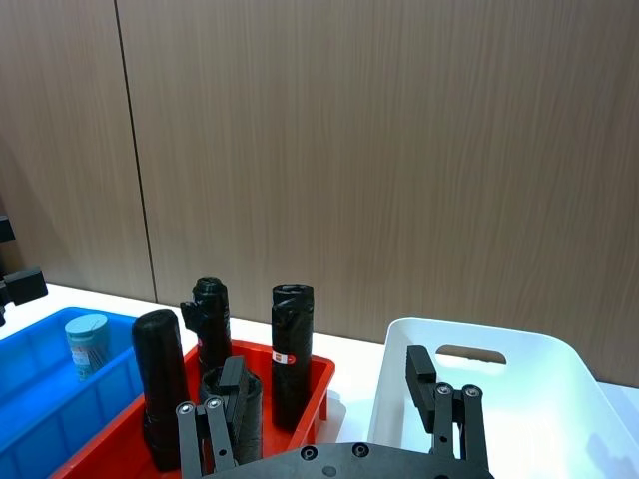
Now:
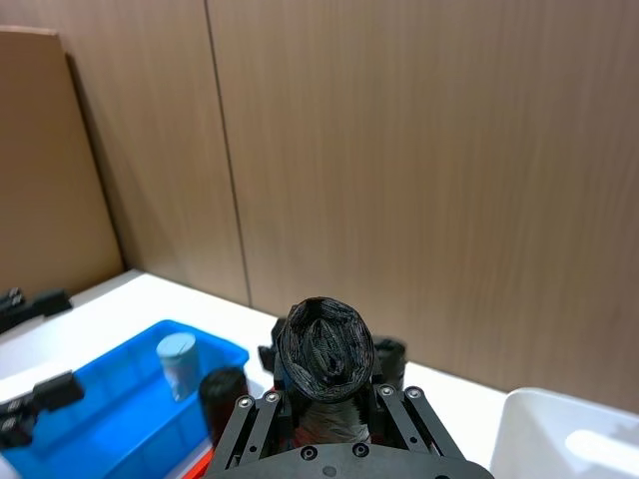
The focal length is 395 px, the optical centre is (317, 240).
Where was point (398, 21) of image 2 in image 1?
[295, 36]
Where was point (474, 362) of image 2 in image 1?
[365, 323]
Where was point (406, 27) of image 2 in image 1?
[301, 41]
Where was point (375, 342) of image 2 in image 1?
[287, 286]
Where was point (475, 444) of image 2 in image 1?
[370, 382]
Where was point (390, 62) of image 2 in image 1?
[289, 68]
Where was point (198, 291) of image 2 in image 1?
[96, 294]
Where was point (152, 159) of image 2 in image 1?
[47, 155]
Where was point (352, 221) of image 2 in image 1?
[258, 205]
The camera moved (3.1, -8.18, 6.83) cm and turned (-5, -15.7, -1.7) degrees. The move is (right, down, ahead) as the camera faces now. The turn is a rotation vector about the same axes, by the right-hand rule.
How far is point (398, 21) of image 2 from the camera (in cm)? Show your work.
In image 1: (295, 36)
Lens distortion: small
With the camera's turn undone = (295, 36) rotated by (5, 15.7, 1.7) degrees = (414, -15)
Disparity in y = -15 − 21 = -36 px
Pixels from centre = -15 − 240 = -255 px
Depth = (focal length × move down − pixels from centre × move ahead) ÷ disparity = (395 × (-8.18) − (-255) × 6.83) ÷ (-36) = (-3231.1 − (-1741.65)) ÷ (-36) = -1489.45 ÷ (-36) = 41.4 cm
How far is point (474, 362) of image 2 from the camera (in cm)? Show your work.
In image 1: (365, 323)
Lens distortion: small
With the camera's turn undone = (365, 323) rotated by (5, 15.7, 1.7) degrees = (478, 295)
Disparity in y = 295 − 362 = -67 px
Pixels from centre = 295 − 240 = 55 px
Depth = (focal length × move down − pixels from centre × move ahead) ÷ disparity = (395 × (-8.18) − 55 × 6.83) ÷ (-67) = (-3231.1 − 375.65) ÷ (-67) = -3606.75 ÷ (-67) = 53.8 cm
